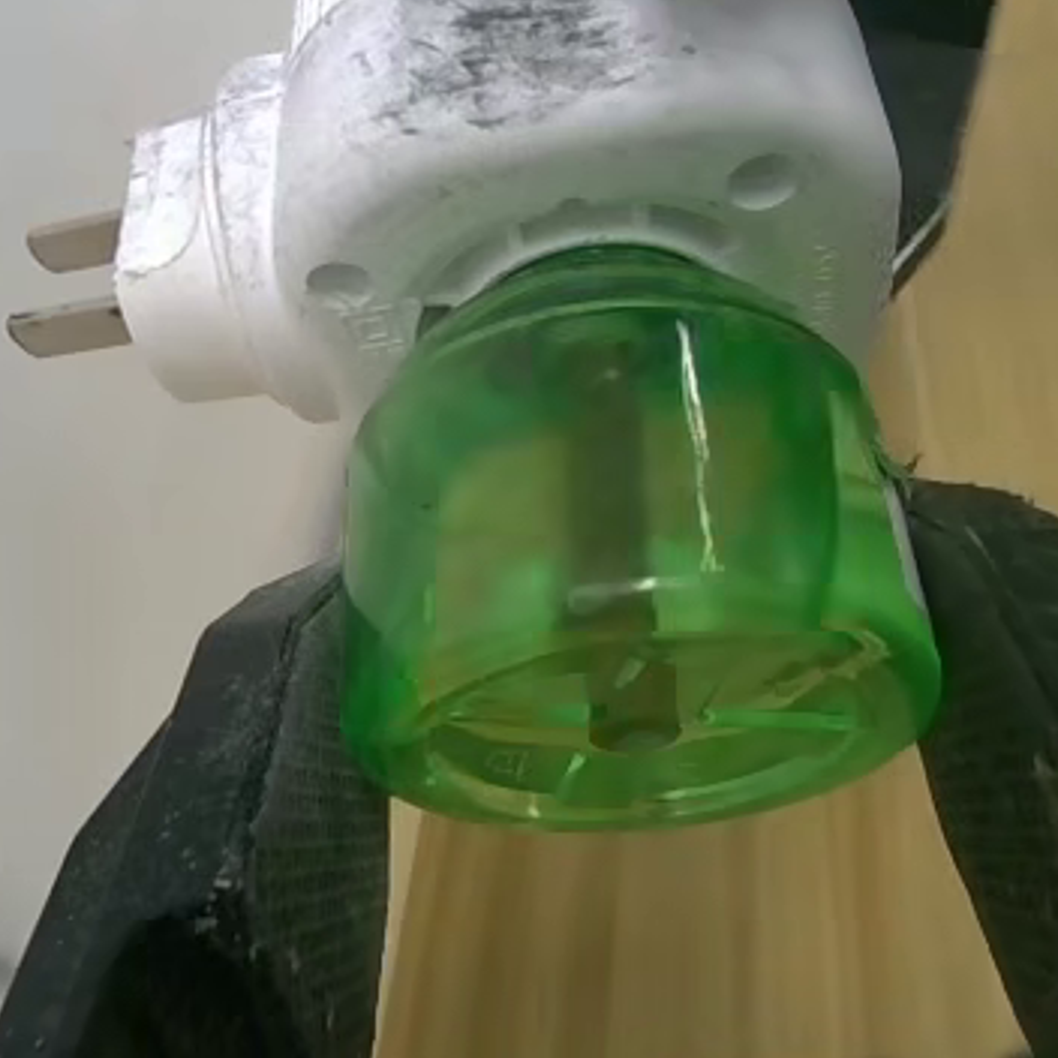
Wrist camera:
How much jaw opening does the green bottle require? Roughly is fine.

4cm.

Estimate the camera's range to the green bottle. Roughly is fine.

7cm.

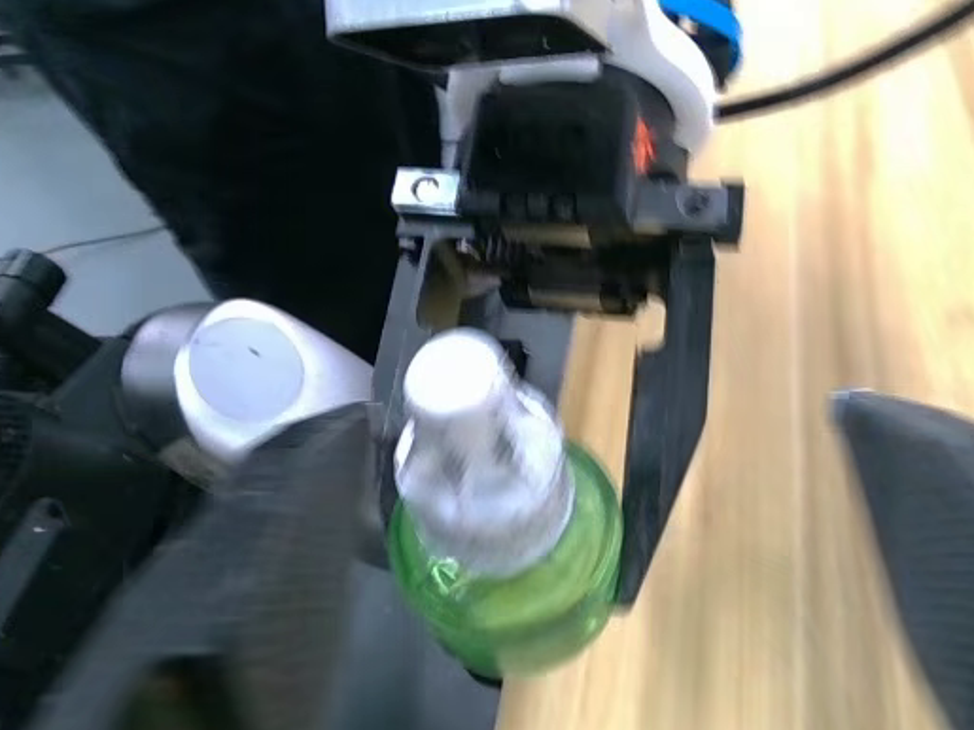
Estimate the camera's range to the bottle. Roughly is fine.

11cm.

